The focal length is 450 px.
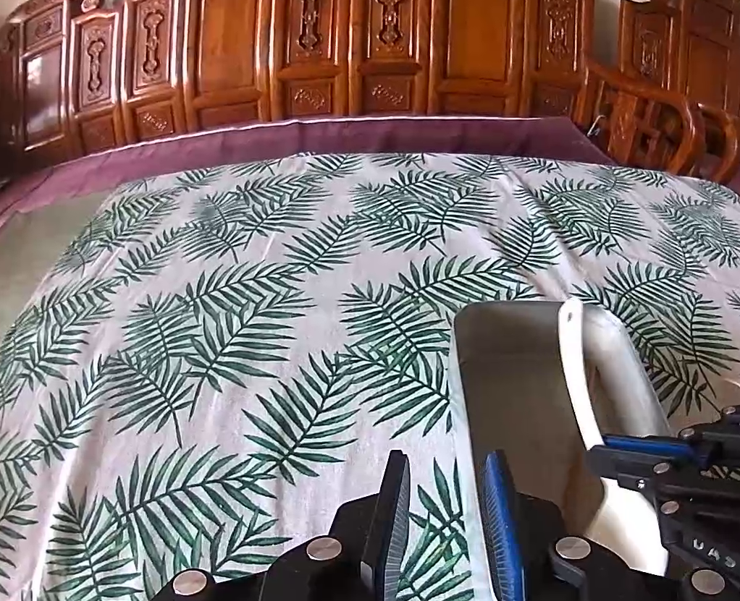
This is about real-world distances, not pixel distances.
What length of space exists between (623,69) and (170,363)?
1413 mm

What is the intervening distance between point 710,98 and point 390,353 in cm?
153.7

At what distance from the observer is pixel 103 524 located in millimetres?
227

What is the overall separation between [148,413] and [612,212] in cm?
56.3

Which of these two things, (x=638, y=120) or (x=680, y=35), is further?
(x=680, y=35)

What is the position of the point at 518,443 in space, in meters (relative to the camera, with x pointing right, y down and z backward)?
(0.094, 0.092, -0.264)

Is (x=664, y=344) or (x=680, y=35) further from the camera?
(x=680, y=35)

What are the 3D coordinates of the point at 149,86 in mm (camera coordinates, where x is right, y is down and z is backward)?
(-692, -657, -1126)

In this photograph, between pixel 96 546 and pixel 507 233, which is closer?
pixel 96 546

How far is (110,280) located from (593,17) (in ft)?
4.508

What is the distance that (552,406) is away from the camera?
284 mm

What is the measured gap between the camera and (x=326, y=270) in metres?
0.417

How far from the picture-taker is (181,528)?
0.229m

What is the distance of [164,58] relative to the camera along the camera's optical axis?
109.4cm

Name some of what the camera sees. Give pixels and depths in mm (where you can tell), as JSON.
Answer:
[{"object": "leaf-patterned cloth", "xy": [197, 332], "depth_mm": 359}, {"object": "spoon", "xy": [577, 368]}, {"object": "tray", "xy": [508, 368], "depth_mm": 310}]

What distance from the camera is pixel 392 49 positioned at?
1105mm

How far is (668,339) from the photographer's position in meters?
0.333

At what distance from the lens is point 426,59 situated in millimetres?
1114
